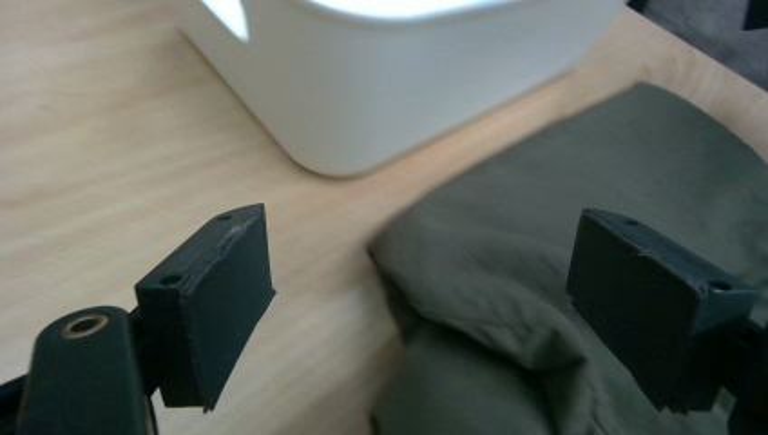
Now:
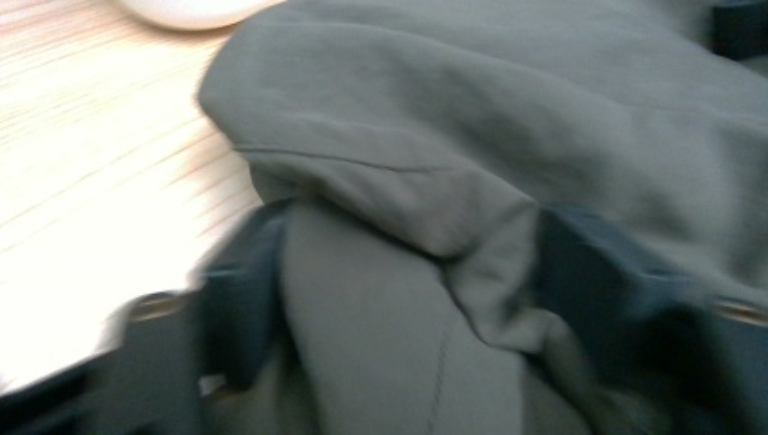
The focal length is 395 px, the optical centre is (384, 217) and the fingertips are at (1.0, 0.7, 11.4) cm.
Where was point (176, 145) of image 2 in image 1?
[316, 276]
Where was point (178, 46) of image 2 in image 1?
[323, 185]
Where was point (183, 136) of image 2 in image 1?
[322, 268]
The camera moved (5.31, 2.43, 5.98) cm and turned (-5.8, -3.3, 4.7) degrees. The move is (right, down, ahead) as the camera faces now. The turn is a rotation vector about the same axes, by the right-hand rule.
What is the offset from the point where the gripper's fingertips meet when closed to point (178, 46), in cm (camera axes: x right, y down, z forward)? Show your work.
Same point in image 1: (323, 185)
Lens distortion: small
With the camera's turn undone = (323, 185) rotated by (5.8, 3.3, -4.7) degrees = (341, 149)
Shift in x = 341 - 178 = 163 px
Pixels from centre = 341 - 384 = -43 px
Depth = (focal length * move right - pixels from centre * move ahead) / shift = (395 * 5.31 - (-43) * 5.98) / 163 = (2097.45 - (-257.14)) / 163 = 2354.59 / 163 = 14.4 cm
Right of the camera = (x - centre x) * depth / focal length = (178 - 384) * 14.4 / 395 = -7.5 cm
Down from the camera = (y - centre y) * depth / focal length = (46 - 217) * 14.4 / 395 = -6.2 cm
From the fingertips = (right, down, depth) - fingertips = (-7.5, -6.2, 14.4) - (1.0, 0.7, 11.4) = (-8.5, -6.9, 3.0) cm
Between the fingers? no
